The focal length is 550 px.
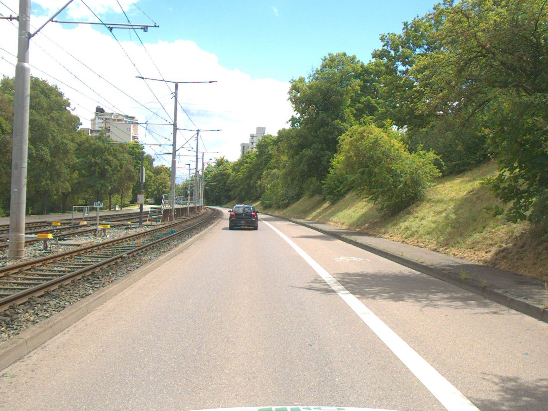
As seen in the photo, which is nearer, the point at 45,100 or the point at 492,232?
the point at 492,232

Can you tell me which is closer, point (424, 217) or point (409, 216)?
point (424, 217)

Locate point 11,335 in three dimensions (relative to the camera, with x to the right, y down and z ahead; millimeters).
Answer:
(-2790, 1316, 5886)

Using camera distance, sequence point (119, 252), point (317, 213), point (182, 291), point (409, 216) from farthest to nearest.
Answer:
point (317, 213), point (409, 216), point (119, 252), point (182, 291)

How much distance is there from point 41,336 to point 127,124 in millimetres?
40599

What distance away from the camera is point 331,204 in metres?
49.1

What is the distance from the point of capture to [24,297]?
27.1 ft

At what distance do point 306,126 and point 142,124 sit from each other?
20.4 metres

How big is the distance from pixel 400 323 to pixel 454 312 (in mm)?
1179

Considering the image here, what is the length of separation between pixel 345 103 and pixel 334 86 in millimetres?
2056

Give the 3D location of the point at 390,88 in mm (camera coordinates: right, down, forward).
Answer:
(9501, -9074, 45083)

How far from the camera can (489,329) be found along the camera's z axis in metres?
7.05

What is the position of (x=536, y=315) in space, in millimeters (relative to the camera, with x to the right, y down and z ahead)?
(3775, 1510, 7954)

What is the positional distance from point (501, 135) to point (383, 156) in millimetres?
13717

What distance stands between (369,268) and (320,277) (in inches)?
91.7

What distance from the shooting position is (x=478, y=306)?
8593 mm

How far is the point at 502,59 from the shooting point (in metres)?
11.7

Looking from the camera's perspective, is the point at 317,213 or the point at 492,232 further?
the point at 317,213

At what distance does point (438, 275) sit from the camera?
482 inches

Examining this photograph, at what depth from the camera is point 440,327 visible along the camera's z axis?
7155 millimetres

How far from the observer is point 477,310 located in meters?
8.24

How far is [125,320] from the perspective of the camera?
23.7 feet

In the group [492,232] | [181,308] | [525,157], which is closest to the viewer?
[181,308]
